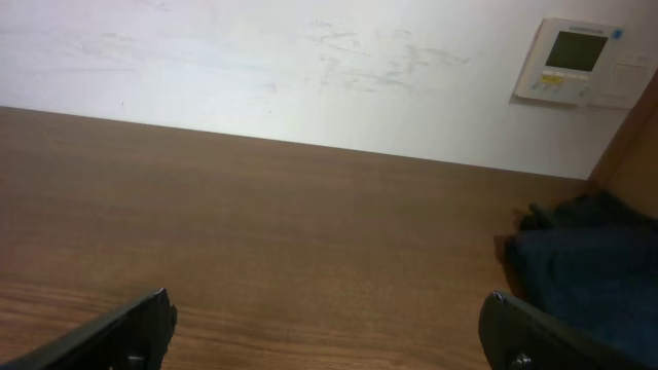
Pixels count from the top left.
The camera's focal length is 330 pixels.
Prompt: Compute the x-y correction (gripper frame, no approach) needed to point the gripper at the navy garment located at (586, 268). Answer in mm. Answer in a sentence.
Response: To center the navy garment located at (586, 268) on the tool axis, the gripper moves 284mm right and 164mm down.

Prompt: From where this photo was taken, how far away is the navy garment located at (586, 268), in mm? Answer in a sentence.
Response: Measured from the camera, the navy garment located at (586, 268) is 362mm away.

